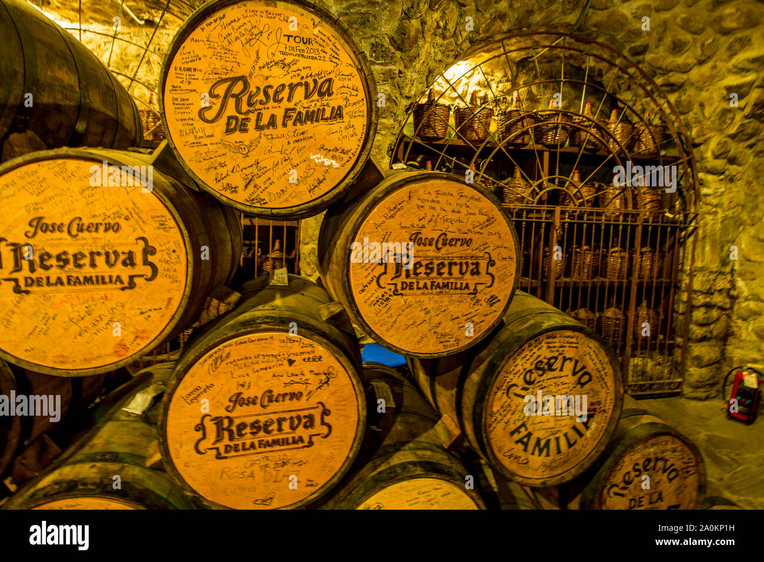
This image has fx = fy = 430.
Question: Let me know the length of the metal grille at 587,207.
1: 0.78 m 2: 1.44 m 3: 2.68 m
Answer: 3

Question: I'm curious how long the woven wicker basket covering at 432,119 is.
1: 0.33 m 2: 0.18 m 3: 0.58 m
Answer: 1

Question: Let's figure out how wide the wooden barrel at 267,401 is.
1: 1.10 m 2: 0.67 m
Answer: 2

